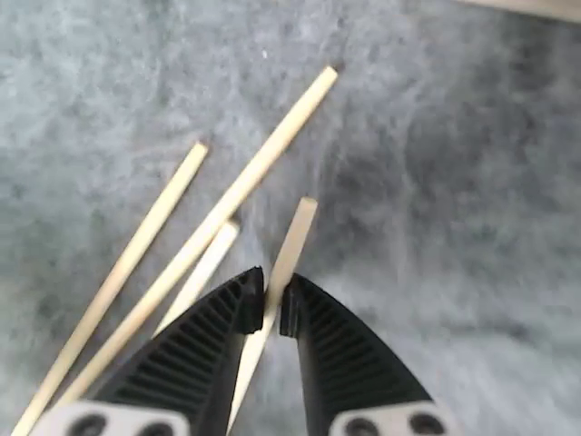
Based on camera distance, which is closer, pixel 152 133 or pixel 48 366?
pixel 152 133

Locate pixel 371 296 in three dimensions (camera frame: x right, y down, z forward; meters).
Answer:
(0.024, 0.026, 0.137)

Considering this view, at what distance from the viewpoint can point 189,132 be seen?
133 millimetres

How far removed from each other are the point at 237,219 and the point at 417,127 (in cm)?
6.4

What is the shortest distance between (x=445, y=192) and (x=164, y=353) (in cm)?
9.0

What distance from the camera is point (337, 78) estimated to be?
121 millimetres

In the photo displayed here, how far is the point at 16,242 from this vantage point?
6.06 inches

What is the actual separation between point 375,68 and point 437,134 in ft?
0.086

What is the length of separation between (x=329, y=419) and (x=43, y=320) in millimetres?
133

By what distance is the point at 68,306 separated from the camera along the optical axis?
157 mm

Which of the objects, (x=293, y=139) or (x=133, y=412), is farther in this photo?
(x=293, y=139)

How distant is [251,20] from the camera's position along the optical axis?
0.121 metres

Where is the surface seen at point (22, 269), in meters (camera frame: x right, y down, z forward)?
(-0.105, 0.019, 0.156)

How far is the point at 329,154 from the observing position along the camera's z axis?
0.416 ft

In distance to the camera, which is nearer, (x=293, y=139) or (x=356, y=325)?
(x=356, y=325)

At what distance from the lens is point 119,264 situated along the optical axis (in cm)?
14.6

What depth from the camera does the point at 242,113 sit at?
128 mm
